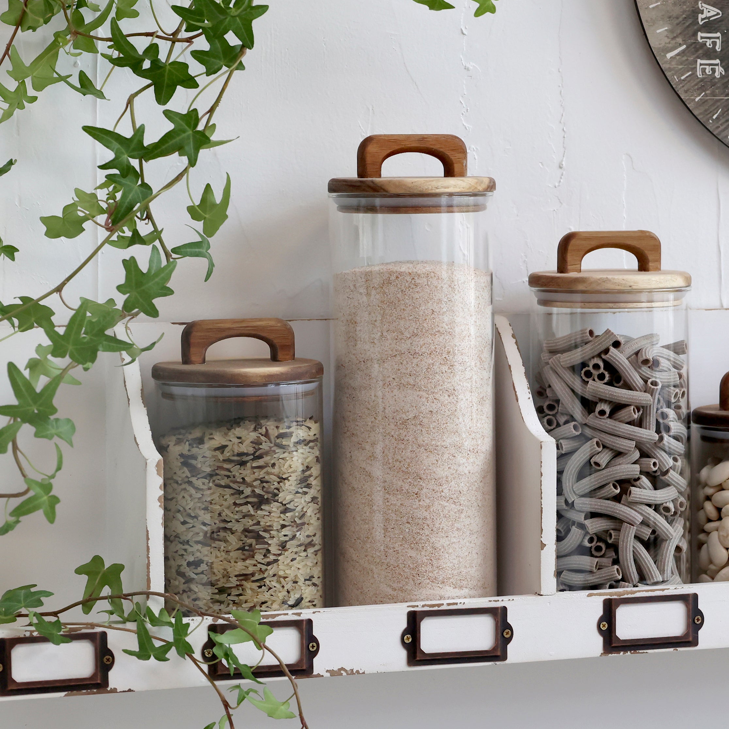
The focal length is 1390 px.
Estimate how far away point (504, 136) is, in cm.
99.6
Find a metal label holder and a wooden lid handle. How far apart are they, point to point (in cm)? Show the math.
Metal label holder: pixel (272, 669), depth ≈ 83.0 cm
Wooden lid handle: pixel (237, 329), depth ≈ 87.7 cm
Gap in the image plane ≈ 20.6 cm
Depth gap = 87.7 - 83.0 = 4.7 cm
Straight-line distance = √(gap in the image plane² + depth gap²) = √(20.6² + 4.7²) = 21.1 cm
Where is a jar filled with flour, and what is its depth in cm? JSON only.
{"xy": [412, 377], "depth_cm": 85.2}
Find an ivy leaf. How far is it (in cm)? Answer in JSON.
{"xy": [146, 283], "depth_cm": 78.2}
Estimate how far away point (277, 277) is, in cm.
96.4
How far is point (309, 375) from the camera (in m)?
0.868
